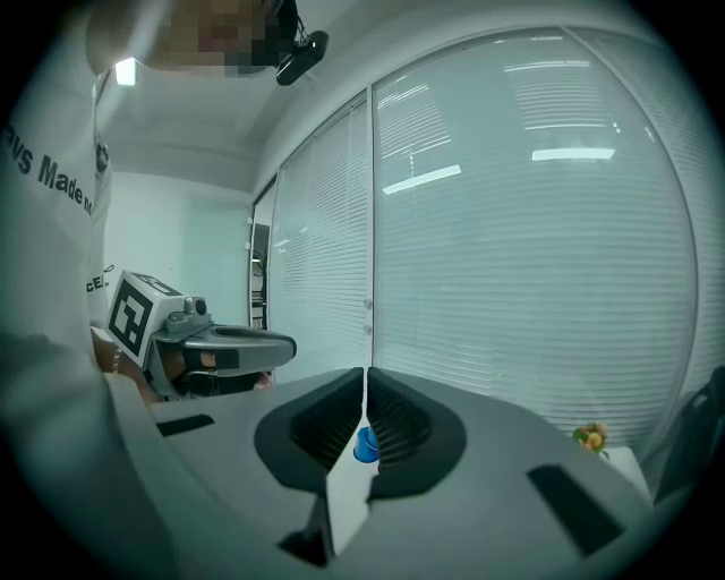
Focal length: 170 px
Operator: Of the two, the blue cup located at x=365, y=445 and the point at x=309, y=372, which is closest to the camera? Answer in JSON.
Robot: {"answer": "blue cup located at x=365, y=445"}
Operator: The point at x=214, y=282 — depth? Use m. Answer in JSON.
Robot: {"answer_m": 1.763}
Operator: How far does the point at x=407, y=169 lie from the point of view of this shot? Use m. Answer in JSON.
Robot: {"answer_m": 0.535}
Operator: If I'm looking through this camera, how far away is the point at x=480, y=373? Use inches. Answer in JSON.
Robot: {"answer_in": 15.7}
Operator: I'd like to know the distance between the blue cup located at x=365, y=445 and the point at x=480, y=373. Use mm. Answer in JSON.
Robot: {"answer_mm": 362}
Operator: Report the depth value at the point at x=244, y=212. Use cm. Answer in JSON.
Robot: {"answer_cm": 200.1}
